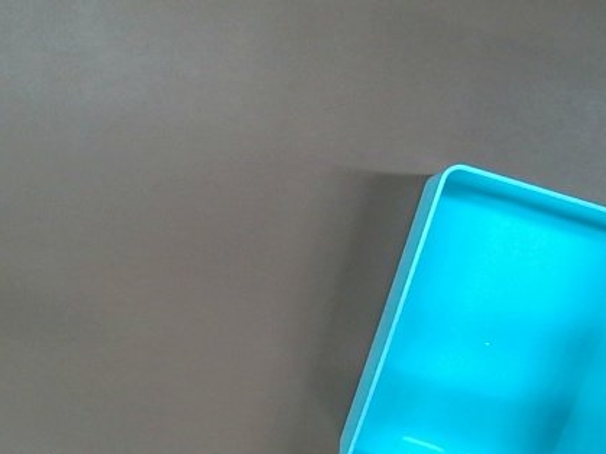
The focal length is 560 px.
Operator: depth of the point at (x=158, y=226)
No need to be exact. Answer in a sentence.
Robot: From where the picture was taken, the point at (x=158, y=226) is about 56 cm away.
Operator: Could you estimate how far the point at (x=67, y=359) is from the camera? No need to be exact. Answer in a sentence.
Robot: The camera sees the point at (x=67, y=359) at a depth of 58 cm.
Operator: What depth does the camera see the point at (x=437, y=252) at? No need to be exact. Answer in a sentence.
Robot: The estimated depth of the point at (x=437, y=252) from the camera is 56 cm.
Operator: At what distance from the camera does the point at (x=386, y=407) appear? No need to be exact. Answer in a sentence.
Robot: The distance between the camera and the point at (x=386, y=407) comes out to 58 cm.
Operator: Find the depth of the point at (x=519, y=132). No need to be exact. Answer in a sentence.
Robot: The depth of the point at (x=519, y=132) is 54 cm.
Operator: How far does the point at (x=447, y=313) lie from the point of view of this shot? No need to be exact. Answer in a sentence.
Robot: The camera sees the point at (x=447, y=313) at a depth of 57 cm.
